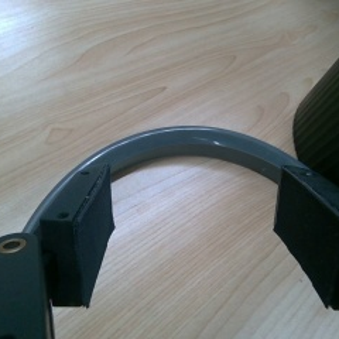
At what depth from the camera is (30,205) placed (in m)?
0.188

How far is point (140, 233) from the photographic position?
0.199 m

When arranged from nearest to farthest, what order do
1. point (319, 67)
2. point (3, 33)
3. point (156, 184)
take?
point (156, 184), point (3, 33), point (319, 67)

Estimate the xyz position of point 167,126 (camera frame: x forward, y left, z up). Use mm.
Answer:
(246, 2, 35)

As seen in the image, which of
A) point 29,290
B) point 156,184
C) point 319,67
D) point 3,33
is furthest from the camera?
point 319,67

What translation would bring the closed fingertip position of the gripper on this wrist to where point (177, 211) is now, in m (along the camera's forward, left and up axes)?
(0.100, 0.004, -0.022)

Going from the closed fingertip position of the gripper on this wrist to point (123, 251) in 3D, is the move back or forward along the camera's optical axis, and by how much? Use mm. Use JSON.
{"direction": "forward", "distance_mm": 77}

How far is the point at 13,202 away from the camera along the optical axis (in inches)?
7.29

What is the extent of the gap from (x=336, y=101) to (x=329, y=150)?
0.039 metres

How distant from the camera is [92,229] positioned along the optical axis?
0.080m

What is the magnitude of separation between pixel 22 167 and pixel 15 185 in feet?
0.044

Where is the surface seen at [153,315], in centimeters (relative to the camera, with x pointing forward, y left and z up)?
(17.8, 0.9, -8.5)

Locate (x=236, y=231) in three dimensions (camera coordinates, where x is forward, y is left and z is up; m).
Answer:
(0.220, -0.048, -0.044)

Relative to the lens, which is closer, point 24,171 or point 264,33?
point 24,171

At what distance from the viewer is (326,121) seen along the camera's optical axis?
0.247m

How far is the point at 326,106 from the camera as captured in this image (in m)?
0.250

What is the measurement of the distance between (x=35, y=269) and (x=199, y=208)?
0.166 m

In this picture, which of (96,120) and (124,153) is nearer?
(124,153)

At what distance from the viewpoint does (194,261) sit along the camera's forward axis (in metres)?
0.200

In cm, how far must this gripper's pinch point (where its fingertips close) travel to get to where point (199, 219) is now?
10.7

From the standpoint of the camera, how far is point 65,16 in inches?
10.78

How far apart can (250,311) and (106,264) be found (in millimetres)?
96

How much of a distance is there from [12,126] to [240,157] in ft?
0.551

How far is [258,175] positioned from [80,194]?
0.638 ft

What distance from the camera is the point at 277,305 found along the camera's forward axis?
20.2 centimetres

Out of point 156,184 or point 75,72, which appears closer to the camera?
point 156,184

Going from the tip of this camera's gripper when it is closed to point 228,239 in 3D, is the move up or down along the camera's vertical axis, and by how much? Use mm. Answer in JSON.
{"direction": "down", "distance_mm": 41}
